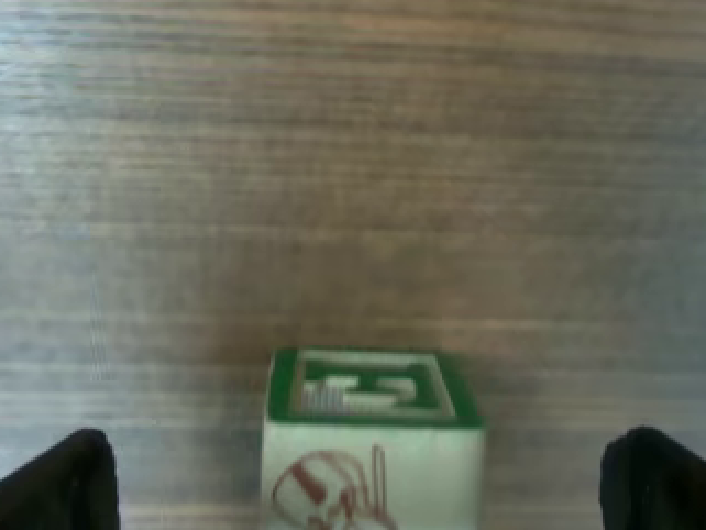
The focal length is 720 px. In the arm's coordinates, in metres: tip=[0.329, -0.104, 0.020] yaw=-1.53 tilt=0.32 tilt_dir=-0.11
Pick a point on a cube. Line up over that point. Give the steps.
Cube: at (374, 425)
Spot straight below the gripper: (367, 468)
Gap right in the image ≈ 0.000 m
Gap up in the image ≈ 0.008 m
Image right, in the arm's axes = (cos(yaw), sin(yaw)) = (cos(-1.53), sin(-1.53)) = (0.041, -0.999)
Image up, in the arm's axes = (-sin(yaw), cos(yaw)) = (0.999, 0.041)
Move = gap right * image right + gap up * image up = 0.000 * (0.041, -0.999) + 0.008 * (0.999, 0.041) = (0.008, 0.000) m
Target = tip + move = (0.329, -0.104) + (0.008, 0.000) = (0.337, -0.104) m
Length of the move = sqrt(0.008^2 + 0.000^2) = 0.008 m
Already lined up (within 0.02 m)? 0.008 < 0.02, so yes
